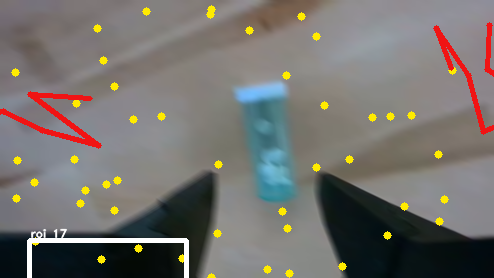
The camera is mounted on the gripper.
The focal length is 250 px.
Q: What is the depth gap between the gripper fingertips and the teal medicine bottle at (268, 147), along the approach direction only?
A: 1.6 inches.
